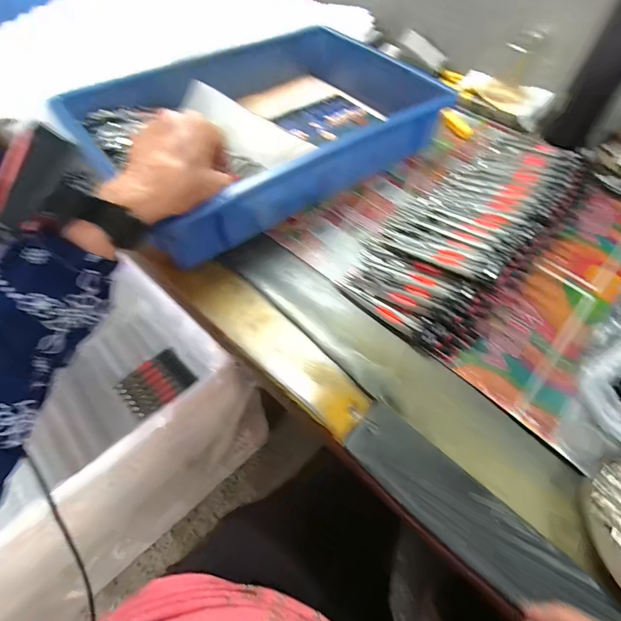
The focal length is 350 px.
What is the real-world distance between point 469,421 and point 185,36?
951mm

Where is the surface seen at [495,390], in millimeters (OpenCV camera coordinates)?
(161, 69, 300)

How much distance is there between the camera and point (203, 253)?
13.44 inches

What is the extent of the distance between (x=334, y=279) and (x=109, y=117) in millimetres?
342

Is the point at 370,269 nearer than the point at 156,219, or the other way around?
the point at 156,219

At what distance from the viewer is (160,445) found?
42.9 centimetres

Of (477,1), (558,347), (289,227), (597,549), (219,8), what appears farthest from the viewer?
(219,8)

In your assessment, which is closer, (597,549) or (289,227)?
(597,549)

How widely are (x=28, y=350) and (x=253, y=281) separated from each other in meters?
0.189

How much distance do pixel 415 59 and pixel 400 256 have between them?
0.433 metres

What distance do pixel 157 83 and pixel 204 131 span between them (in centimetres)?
25.6

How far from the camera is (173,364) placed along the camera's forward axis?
64.6 cm

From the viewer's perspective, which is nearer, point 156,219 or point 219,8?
point 156,219

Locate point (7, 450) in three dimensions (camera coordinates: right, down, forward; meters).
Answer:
(-0.219, 0.101, 0.250)

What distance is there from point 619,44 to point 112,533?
3.068 ft

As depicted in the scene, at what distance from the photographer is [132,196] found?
0.246 metres

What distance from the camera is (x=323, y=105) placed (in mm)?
553

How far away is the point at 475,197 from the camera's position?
0.408m

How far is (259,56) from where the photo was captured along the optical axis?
0.503 metres

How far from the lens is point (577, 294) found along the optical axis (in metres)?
0.361

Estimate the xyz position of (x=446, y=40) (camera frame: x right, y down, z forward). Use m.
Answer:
(0.247, -0.489, 0.628)

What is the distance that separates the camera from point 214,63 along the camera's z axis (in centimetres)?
47.1

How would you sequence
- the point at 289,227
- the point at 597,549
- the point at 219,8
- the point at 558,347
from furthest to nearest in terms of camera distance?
the point at 219,8, the point at 289,227, the point at 558,347, the point at 597,549
